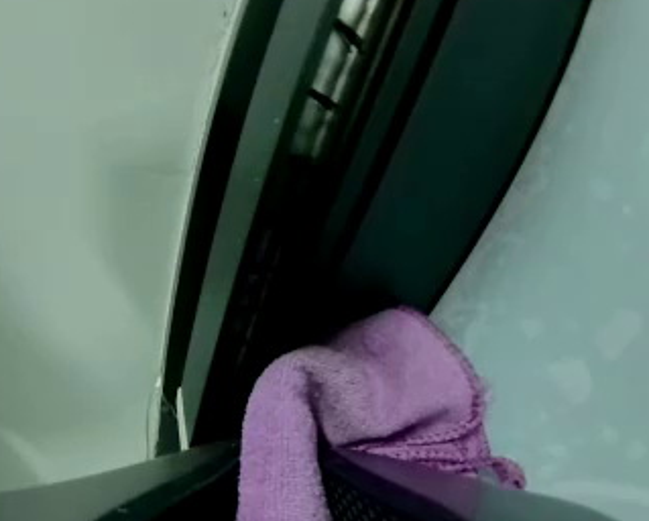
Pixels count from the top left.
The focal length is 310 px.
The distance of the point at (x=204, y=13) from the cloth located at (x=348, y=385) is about 16.8cm.
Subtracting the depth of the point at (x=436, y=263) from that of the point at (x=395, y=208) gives -2.0cm.
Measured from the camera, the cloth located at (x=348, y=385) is 10.2cm away.
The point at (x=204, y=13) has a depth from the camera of 11.4cm.
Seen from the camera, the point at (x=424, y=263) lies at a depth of 10.3cm.
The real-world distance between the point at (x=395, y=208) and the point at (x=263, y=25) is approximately 7.9cm.
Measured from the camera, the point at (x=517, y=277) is 9.4cm away.
